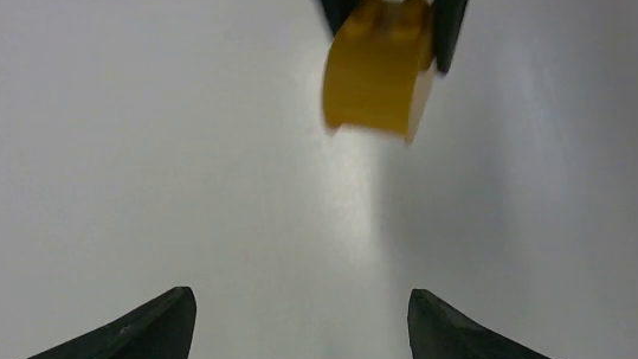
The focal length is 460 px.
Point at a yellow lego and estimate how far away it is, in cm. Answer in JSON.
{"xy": [380, 52], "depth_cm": 15.8}
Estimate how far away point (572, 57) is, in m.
0.329
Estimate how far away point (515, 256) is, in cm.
32.5
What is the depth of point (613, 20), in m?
0.327
